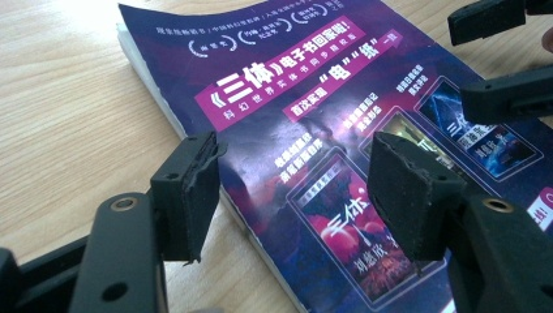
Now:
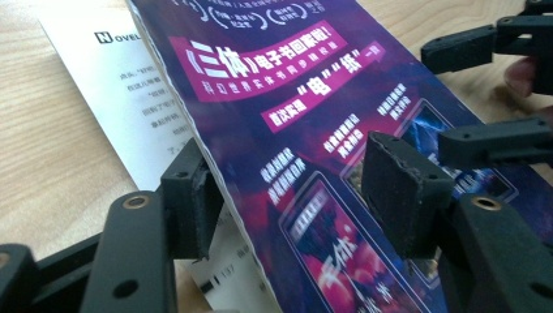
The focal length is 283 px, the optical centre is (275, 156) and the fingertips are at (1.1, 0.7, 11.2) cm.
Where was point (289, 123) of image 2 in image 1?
[310, 110]
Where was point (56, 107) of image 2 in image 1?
[132, 103]
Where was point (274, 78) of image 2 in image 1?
[297, 74]
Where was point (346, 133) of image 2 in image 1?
[365, 110]
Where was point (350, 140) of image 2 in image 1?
[369, 115]
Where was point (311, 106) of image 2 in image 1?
[331, 90]
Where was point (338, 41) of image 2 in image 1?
[357, 32]
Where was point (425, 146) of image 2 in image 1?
[445, 117]
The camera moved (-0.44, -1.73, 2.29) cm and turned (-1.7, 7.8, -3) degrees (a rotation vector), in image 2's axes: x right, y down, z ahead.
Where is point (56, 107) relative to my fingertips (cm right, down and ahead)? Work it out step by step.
Same point in image 1: (132, 103)
Lens distortion: small
With the camera's turn undone = (132, 103) rotated by (1.7, -7.8, 3) degrees = (82, 80)
Shift in y = 80 - 107 = -27 px
Pixels from centre = 80 - 156 = -76 px
Depth = (focal length * move down - pixels from centre * move ahead) / shift = (283 * (-1.73) - (-76) * 2.29) / (-27) = (-489.59 - (-174.04)) / (-27) = -315.55 / (-27) = 11.7 cm
Right of the camera = (x - centre x) * depth / focal length = (56 - 275) * 11.7 / 283 = -9.1 cm
Down from the camera = (y - centre y) * depth / focal length = (107 - 156) * 11.7 / 283 = -2.0 cm
From the fingertips = (right, down, depth) - fingertips = (-9.1, -2.0, 11.7) - (1.1, 0.7, 11.2) = (-10.2, -2.7, 0.5) cm
Between the fingers? no
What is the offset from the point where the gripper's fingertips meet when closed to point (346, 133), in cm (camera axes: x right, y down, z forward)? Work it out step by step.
Same point in image 1: (365, 110)
Lens distortion: small
With the camera's turn undone = (365, 110) rotated by (1.7, -7.8, 3) degrees = (327, 107)
Shift in y = 107 - 133 = -26 px
Pixels from centre = 107 - 156 = -49 px
Depth = (focal length * move down - pixels from centre * move ahead) / shift = (283 * (-1.73) - (-49) * 2.29) / (-26) = (-489.59 - (-112.21)) / (-26) = -377.38 / (-26) = 14.5 cm
Right of the camera = (x - centre x) * depth / focal length = (346 - 275) * 14.5 / 283 = 3.6 cm
Down from the camera = (y - centre y) * depth / focal length = (133 - 156) * 14.5 / 283 = -1.2 cm
From the fingertips = (right, down, depth) - fingertips = (3.6, -1.2, 14.5) - (1.1, 0.7, 11.2) = (2.5, -1.9, 3.3) cm
Between the fingers? no
